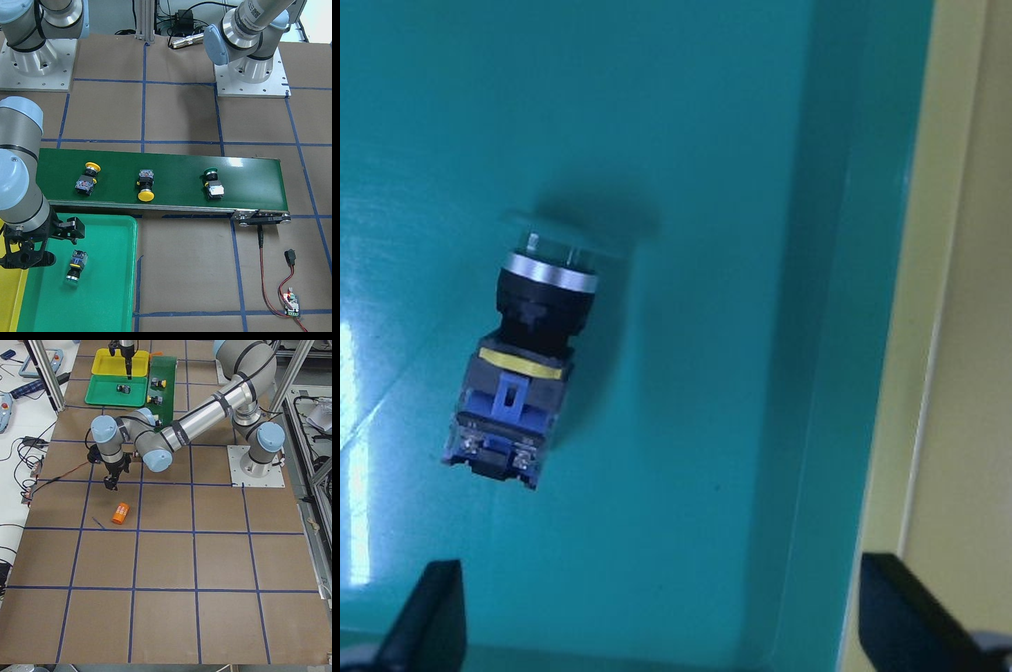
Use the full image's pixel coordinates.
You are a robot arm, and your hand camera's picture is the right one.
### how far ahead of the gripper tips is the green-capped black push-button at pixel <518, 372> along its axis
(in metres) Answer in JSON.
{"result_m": 0.03}

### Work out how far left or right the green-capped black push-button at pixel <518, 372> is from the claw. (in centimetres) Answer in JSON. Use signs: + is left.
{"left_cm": 4}

